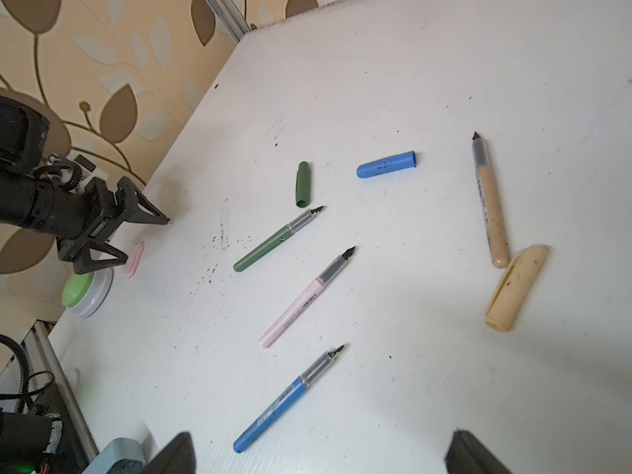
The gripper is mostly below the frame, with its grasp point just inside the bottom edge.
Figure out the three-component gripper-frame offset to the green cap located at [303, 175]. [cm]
Left by 1.7 cm, up by 1.8 cm, forward by 30.8 cm.
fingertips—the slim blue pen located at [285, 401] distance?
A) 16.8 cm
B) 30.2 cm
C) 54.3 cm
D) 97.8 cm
A
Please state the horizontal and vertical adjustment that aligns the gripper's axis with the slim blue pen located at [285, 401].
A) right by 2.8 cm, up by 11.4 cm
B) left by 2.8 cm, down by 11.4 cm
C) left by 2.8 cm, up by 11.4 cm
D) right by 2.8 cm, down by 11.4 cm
B
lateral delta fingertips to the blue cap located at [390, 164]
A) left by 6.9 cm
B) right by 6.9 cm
B
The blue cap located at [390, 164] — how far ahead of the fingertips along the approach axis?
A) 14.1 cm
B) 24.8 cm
B
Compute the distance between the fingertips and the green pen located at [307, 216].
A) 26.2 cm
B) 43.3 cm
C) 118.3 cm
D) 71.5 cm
A
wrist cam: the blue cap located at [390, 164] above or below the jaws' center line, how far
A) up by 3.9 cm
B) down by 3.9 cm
A
